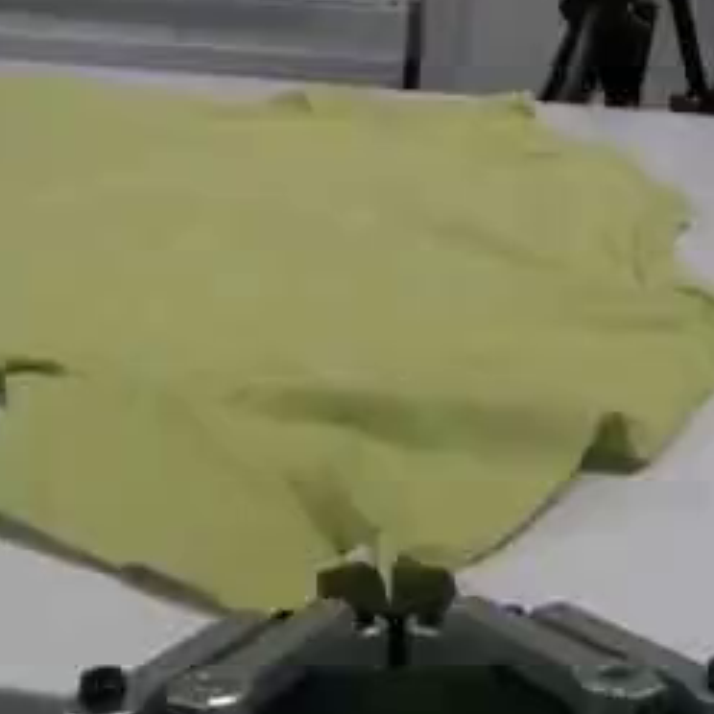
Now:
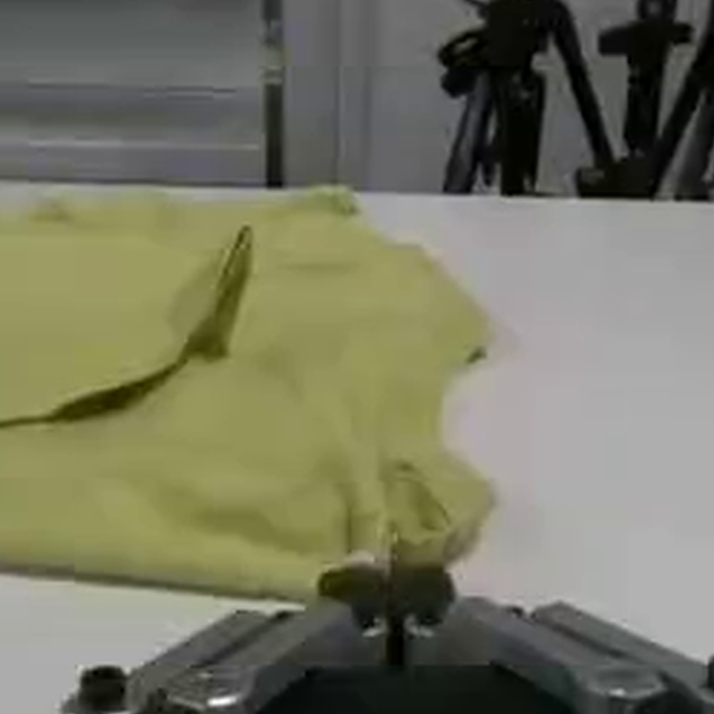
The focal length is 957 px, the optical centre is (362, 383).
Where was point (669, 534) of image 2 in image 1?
out of view
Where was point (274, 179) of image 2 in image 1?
[409, 88]
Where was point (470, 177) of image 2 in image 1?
[581, 96]
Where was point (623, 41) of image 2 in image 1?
out of view
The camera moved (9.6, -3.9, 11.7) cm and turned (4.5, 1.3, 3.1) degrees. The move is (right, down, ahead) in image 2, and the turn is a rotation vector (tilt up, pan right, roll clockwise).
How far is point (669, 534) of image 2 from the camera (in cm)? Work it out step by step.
Same point in image 1: out of view, so can't triangulate
Depth by eye ≈ 26.2 cm
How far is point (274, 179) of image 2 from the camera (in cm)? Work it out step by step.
Same point in image 1: (409, 88)
Lens distortion: small
Corrected for the turn = (409, 88) rotated by (-4.5, -1.3, -3.1) degrees = (373, 167)
Disparity in x = 373 − 274 = 99 px
Pixels from centre = 373 − 362 = 11 px
Depth = (focal length × move right − pixels from centre × move ahead) / disparity = (957 × 9.6 − 11 × 11.7) / 99 = (9187.2 − 128.7) / 99 = 9058.5 / 99 = 91.5 cm
